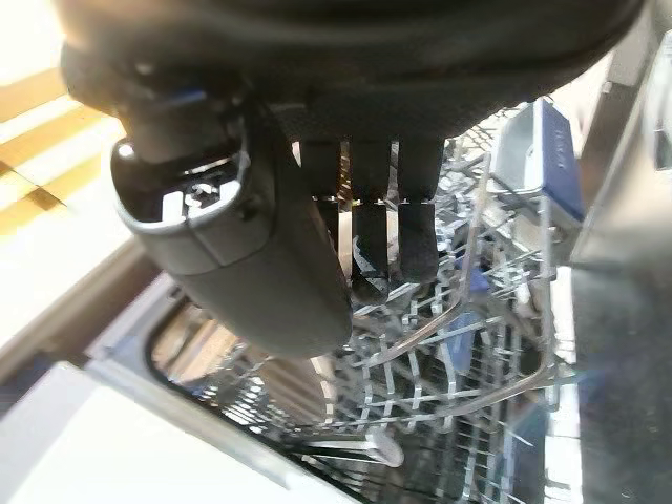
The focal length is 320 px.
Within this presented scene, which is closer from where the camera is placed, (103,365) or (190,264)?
(190,264)

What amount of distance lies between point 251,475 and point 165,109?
1.037 feet

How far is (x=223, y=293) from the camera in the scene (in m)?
0.069

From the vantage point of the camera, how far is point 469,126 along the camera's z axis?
7.0cm

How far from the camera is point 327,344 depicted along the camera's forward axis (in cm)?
9.6

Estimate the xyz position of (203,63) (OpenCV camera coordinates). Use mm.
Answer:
(-19, -29, 46)

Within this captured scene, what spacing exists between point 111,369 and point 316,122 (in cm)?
28.4

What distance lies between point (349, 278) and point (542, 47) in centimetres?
9.0

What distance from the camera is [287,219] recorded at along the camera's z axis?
62 millimetres

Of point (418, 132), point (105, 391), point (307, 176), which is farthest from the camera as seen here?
point (105, 391)

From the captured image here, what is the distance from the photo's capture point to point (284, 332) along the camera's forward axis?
0.277 ft

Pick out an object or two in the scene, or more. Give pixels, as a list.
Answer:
- rack wires [450, 347]

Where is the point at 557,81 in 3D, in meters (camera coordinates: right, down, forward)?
(0.036, -0.030, 0.052)

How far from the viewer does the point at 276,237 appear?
0.204 feet

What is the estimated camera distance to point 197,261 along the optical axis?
61 mm

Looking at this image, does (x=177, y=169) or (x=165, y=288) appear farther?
(x=165, y=288)

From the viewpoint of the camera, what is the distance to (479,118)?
0.065m

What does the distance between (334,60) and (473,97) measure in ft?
0.087
